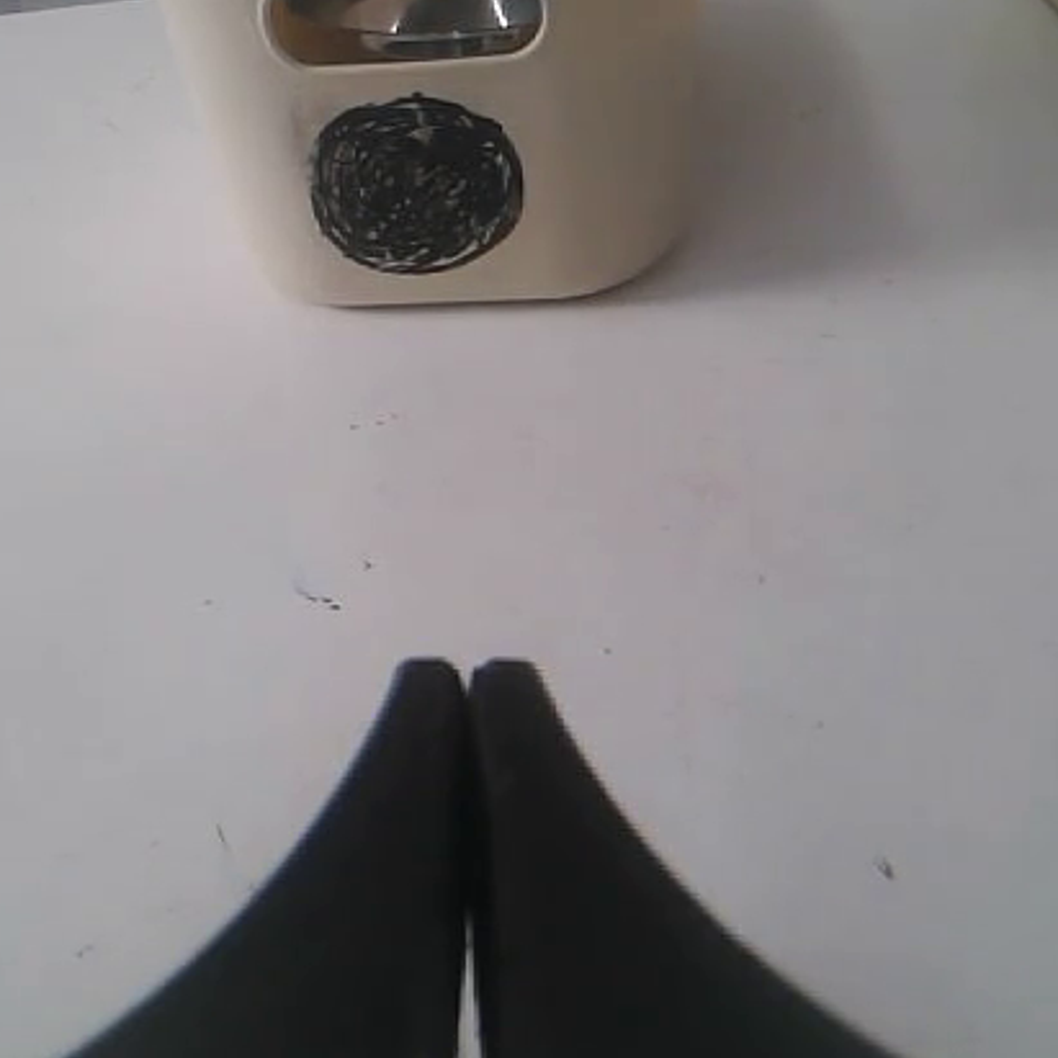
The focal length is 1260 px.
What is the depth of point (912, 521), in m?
0.330
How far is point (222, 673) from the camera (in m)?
0.316
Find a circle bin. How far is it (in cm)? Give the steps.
Location: (438, 70)
Endpoints: (189, 79), (691, 79)
Apparent span = 691 − 189 = 502 px
Actual span ≈ 15.3 cm
Depth = focal length × actual span / apparent span = 1260 × 15.3 / 502 = 38.4 cm
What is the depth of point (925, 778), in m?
0.271
